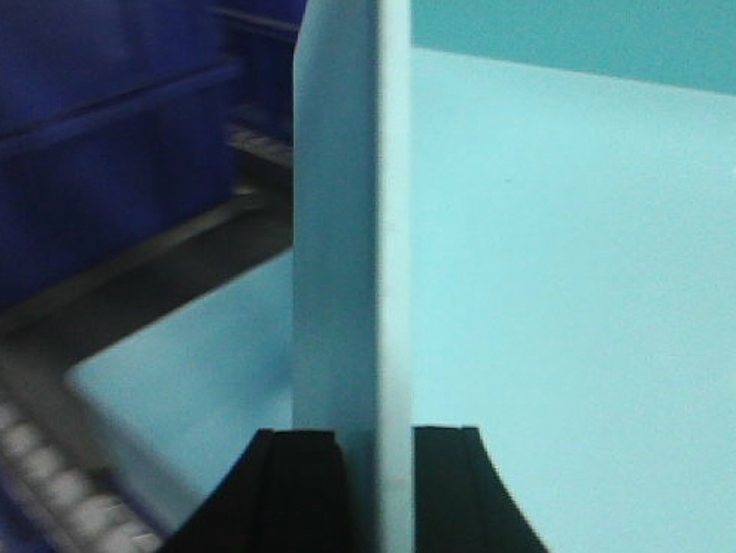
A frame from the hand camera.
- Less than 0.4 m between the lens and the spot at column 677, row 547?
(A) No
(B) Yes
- (B) Yes
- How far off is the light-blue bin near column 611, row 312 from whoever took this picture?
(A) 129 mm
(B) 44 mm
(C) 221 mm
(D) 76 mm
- (C) 221 mm
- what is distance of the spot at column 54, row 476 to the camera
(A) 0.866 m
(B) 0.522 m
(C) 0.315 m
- (B) 0.522 m
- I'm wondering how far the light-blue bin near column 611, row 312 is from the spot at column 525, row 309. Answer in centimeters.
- 2.6 cm
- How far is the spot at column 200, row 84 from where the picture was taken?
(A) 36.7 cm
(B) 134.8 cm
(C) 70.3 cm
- (C) 70.3 cm
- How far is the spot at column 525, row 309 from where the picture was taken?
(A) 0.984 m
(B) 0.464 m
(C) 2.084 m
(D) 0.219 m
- (D) 0.219 m
